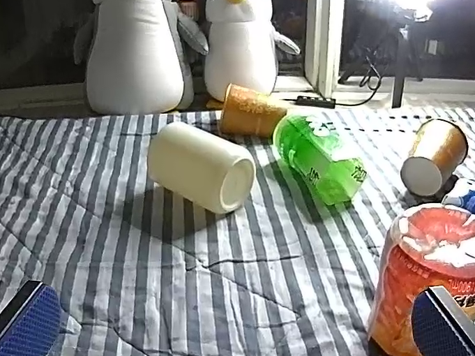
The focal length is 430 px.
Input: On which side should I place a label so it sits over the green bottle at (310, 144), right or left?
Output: Right
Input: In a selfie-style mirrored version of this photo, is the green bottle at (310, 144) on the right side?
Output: No
